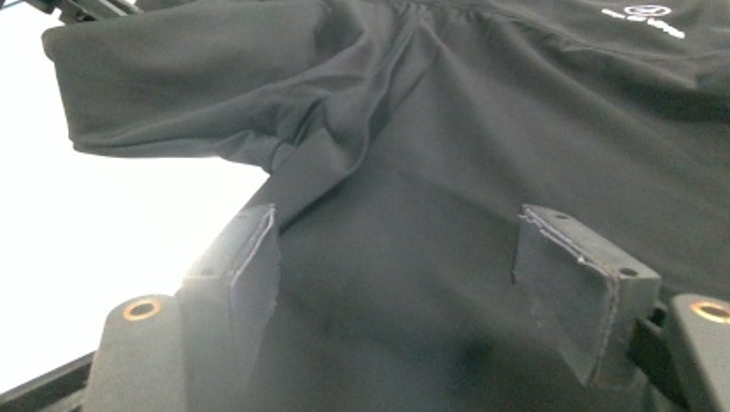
(1) Now determine: the cloth at (483, 127) or the point at (339, 333), which is farther from the camera?
(1) the cloth at (483, 127)
(2) the point at (339, 333)
Solution: (1)
(2) How much larger is the depth of the point at (141, 151) than that of the point at (95, 286)?
(1) 1.8 cm
(2) 0.9 cm
(3) 3.9 cm
(4) 8.4 cm
Solution: (3)
(3) what is distance of the point at (381, 369) to the camera
(1) 26.2 cm
(2) 12.9 cm
Solution: (2)
(4) I'd like the distance from the camera to the point at (522, 106).
(1) 20.2 cm
(2) 34.3 cm
Solution: (1)
(5) Determine whether the point at (351, 62) is positioned at a distance of less than 40 cm from the camera.
(1) No
(2) Yes
Solution: (2)
(6) Estimate how far the point at (92, 167) lies from the cloth at (483, 127) in the physical scene.
(1) 160.4 cm
(2) 39.8 cm
(3) 79.9 cm
(4) 19.8 cm
Solution: (4)
